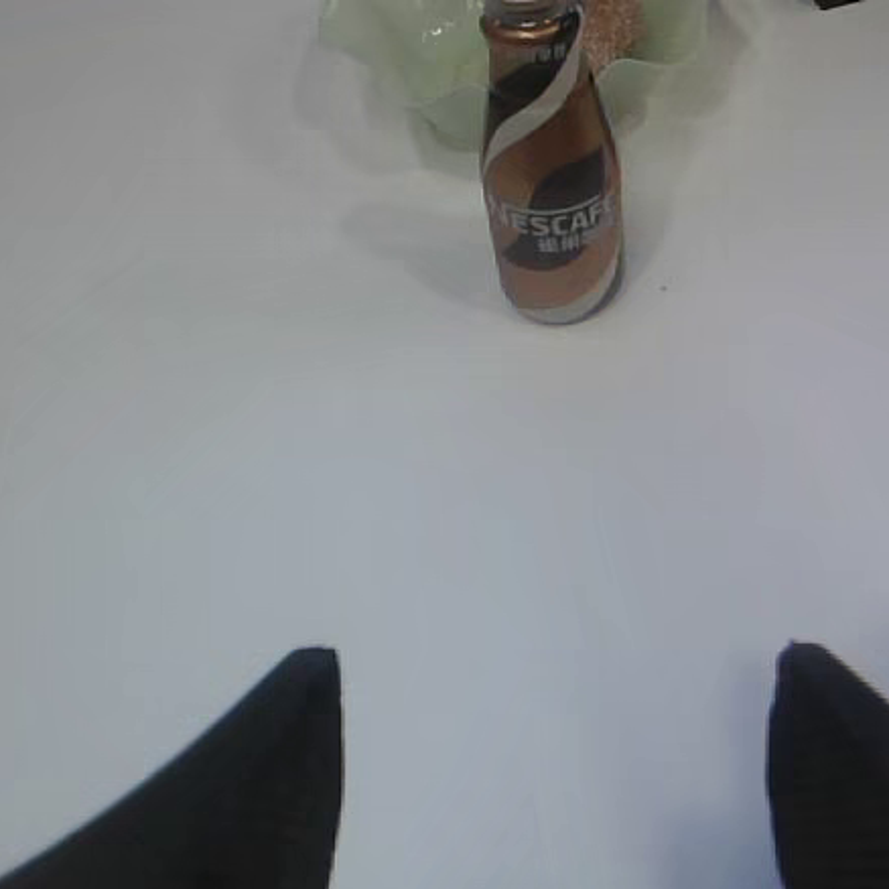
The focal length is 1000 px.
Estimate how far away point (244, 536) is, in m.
0.404
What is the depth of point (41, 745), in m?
0.362
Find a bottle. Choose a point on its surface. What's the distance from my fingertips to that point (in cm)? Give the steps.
Where the fingertips would meet: pixel (554, 717), depth ≈ 12.0 cm
Bottle: pixel (549, 163), depth ≈ 38.4 cm
Forward = object depth - fingertip depth = 38.4 - 12.0 = 26.4 cm
Right of the fingertips ≈ 0.3 cm
Down from the fingertips ≈ -14.4 cm
Total distance = sqrt(forward^2 + right^2 + down^2) = sqrt(26.4^2 + 0.3^2 + (-14.4)^2) = 30.1 cm
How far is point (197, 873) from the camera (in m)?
0.074
